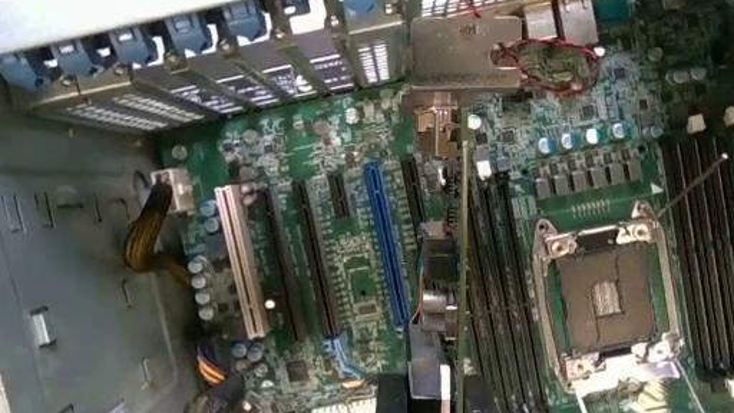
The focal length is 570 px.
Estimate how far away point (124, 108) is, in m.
0.24
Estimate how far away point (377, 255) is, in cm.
32.1
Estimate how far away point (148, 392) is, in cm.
27.1
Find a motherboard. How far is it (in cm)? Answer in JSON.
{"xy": [617, 309], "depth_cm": 31.9}
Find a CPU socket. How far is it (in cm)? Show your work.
Location: (605, 281)
Edge pixels: (593, 229), (622, 379)
Apparent span = sqrt((622 - 593)^2 + (379 - 229)^2) = 153 px
True span: about 8.6 cm
Depth = focal length * true span / apparent span = 570 * 8.6 / 153 = 32.0 cm
